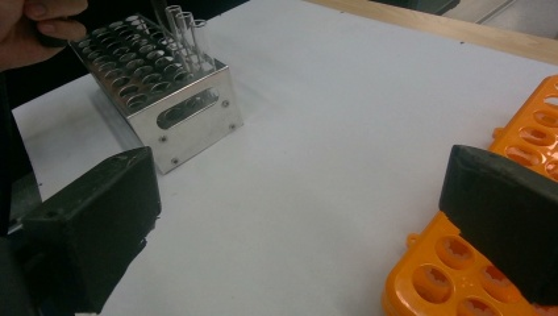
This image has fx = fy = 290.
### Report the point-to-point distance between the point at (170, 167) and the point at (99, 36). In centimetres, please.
22.3 centimetres

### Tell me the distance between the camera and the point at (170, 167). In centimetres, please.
28.6 centimetres

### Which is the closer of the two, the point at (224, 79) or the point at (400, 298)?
the point at (400, 298)

